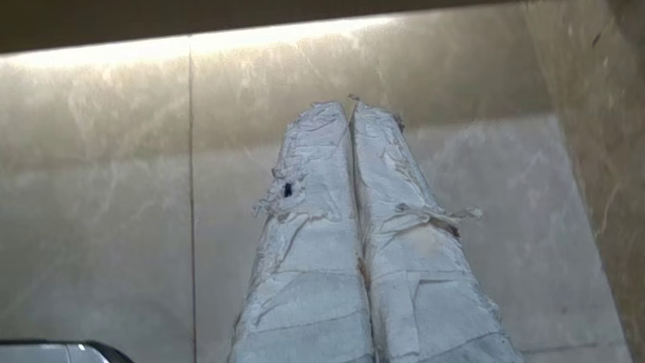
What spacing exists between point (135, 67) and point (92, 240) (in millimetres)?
291

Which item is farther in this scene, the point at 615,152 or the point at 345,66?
the point at 345,66

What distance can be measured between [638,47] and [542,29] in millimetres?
242

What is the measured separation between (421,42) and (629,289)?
467mm

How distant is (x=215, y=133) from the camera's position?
845mm

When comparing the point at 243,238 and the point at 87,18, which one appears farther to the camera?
the point at 243,238

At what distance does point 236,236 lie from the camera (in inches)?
31.06

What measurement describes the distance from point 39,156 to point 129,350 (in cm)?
33.5

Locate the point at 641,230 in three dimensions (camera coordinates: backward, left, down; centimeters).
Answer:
(-68.0, -38.4, 5.8)

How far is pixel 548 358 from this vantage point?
28.86 inches

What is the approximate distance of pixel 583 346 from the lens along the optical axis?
0.739 metres

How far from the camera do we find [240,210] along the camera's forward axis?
802 millimetres

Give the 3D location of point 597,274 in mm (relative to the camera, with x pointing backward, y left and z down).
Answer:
(-771, -374, 126)

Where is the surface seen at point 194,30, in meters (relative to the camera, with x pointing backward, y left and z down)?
(-0.661, 0.158, -0.185)

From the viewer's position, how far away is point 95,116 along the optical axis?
0.857 m

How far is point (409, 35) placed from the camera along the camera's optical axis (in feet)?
2.974

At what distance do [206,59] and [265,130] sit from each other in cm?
16.6

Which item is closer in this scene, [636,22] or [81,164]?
[636,22]

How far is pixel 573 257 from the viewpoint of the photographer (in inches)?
30.67

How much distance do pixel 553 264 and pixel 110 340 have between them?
0.612 m

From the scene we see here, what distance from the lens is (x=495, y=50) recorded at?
898mm
